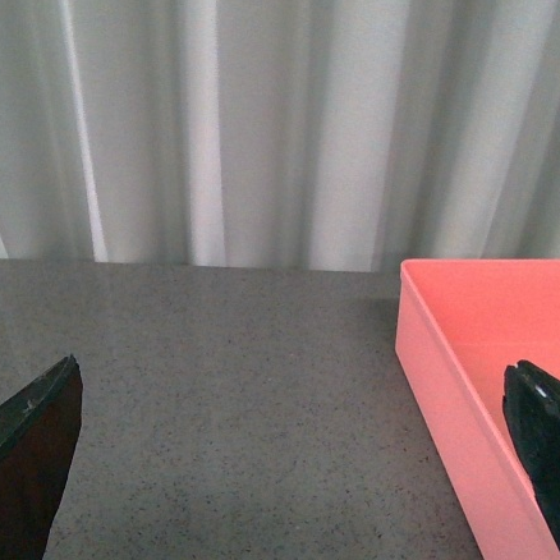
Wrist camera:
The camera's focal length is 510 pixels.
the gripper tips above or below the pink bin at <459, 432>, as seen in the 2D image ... above
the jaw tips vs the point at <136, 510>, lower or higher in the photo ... higher
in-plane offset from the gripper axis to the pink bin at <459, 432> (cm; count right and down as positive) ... (15.5, 23.3)
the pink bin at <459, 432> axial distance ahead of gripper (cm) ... 18.8
